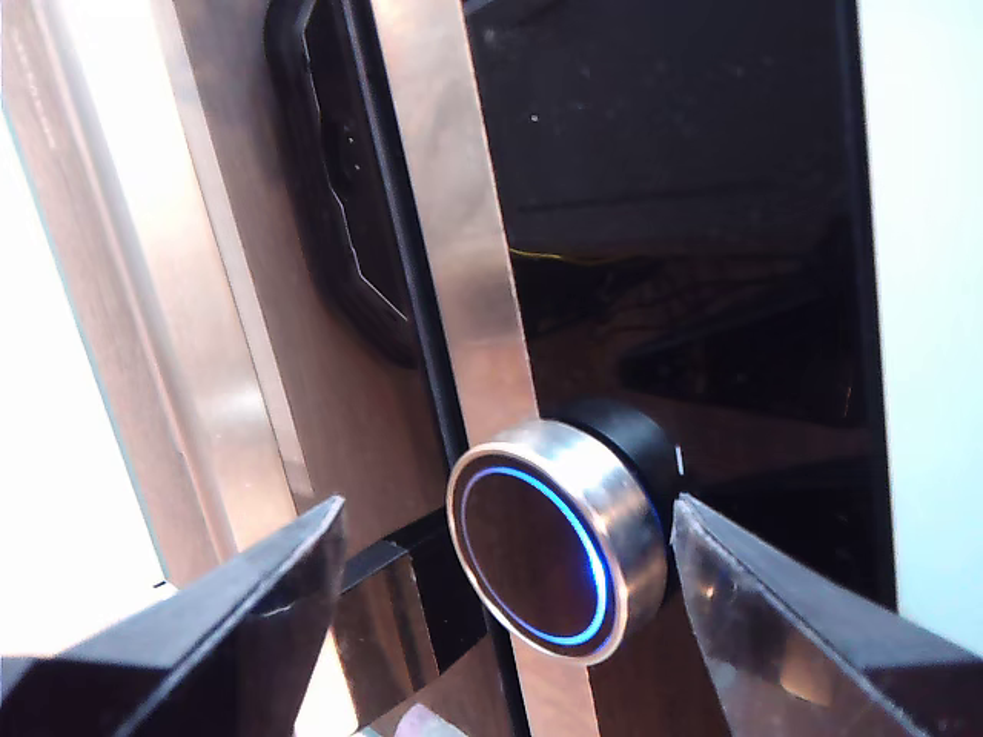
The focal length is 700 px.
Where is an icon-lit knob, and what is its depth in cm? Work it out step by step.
Location: (555, 518)
Edge pixels: (544, 419), (605, 658)
Size in pixels = sqrt((605 - 544)^2 + (658 - 419)^2) = 247 px
Physical size: about 4.8 cm
Distance = focal length * physical size / size in pixels = 700 * 4.8 / 247 = 13.6 cm
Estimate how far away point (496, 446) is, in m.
0.140
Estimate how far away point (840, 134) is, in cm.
9.4
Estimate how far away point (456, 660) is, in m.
0.221
